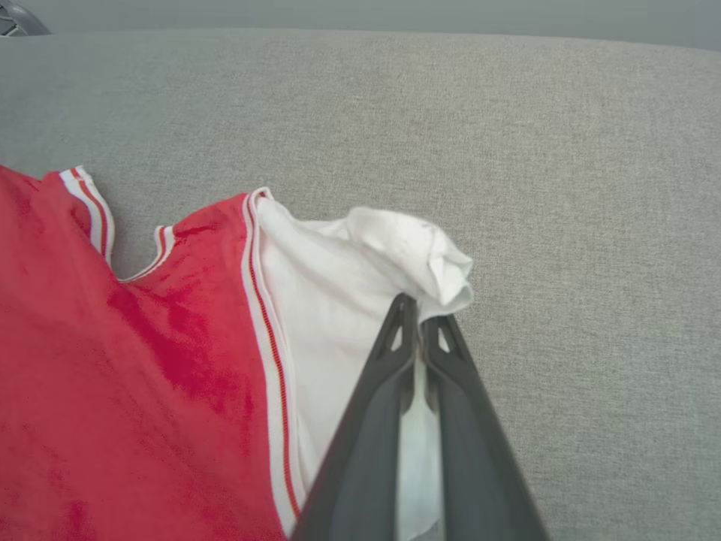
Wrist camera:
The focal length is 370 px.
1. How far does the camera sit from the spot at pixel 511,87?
Approximately 10.4 inches.
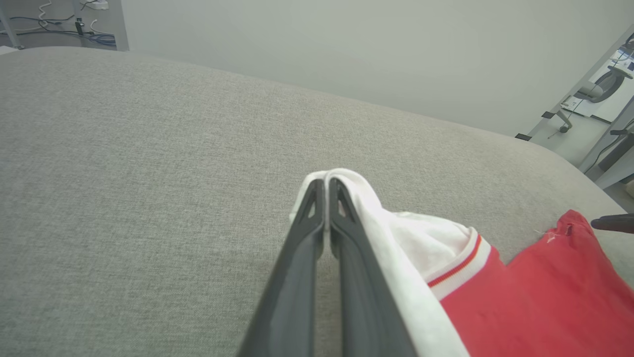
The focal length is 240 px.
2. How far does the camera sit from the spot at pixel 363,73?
Approximately 24.4 inches.
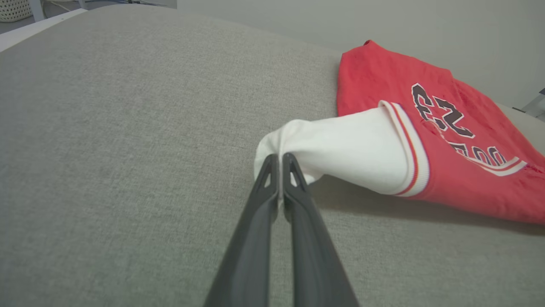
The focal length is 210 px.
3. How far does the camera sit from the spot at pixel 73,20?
Approximately 10.7 inches.
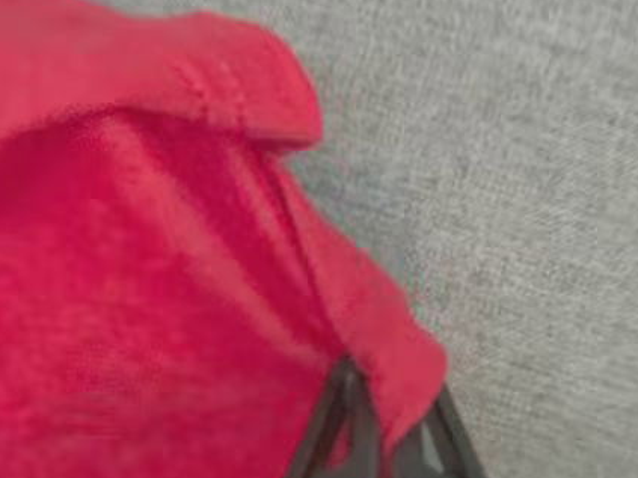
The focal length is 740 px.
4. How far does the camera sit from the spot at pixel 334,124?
Approximately 5.0 inches.
